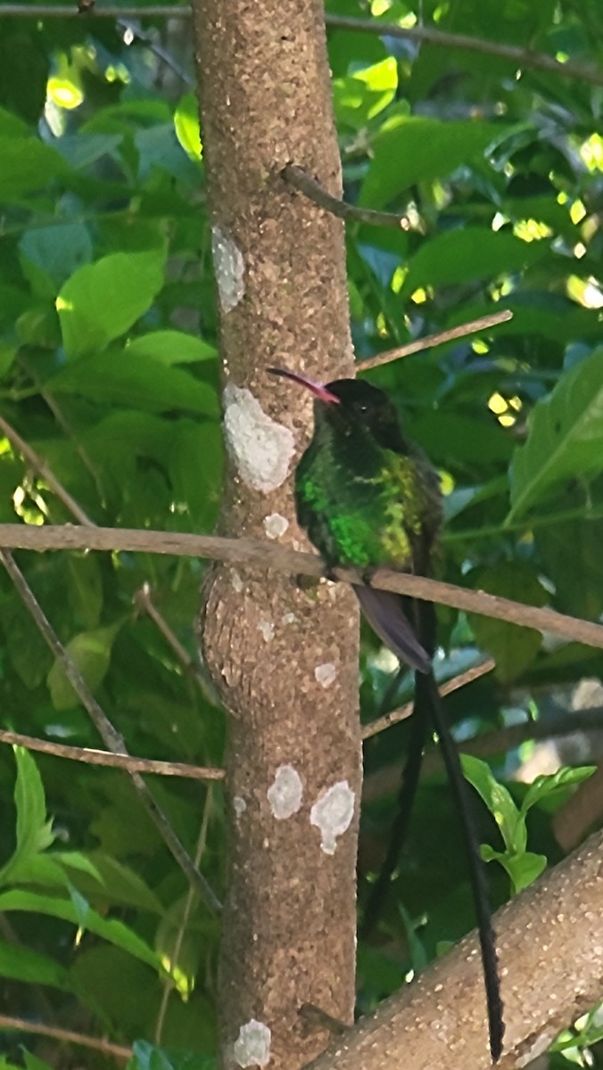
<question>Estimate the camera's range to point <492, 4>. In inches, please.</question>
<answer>Maybe 30.5in.</answer>
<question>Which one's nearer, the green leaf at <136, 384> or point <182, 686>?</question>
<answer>The nearer one is the green leaf at <136, 384>.</answer>
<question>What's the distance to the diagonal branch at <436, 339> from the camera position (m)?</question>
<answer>The depth is 0.580m.</answer>
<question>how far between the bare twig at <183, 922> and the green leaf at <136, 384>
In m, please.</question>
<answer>About 0.207m, straight-line.</answer>
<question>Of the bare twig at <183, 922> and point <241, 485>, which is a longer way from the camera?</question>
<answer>the bare twig at <183, 922></answer>
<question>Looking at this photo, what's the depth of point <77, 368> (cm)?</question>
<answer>Its depth is about 62.2cm.</answer>
